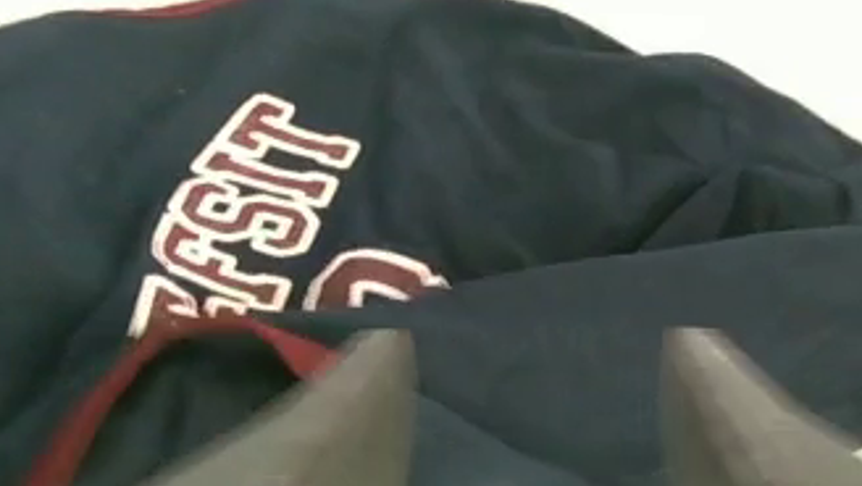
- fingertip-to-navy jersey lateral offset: left 153 mm
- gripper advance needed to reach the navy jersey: 155 mm
